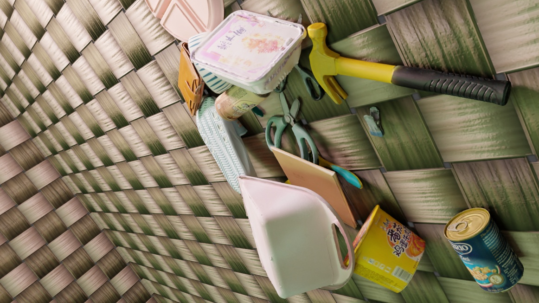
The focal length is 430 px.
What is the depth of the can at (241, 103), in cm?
83.5
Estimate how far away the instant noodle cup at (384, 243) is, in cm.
78.9
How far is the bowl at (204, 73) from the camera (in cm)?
80.1
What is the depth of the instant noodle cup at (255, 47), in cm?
70.5
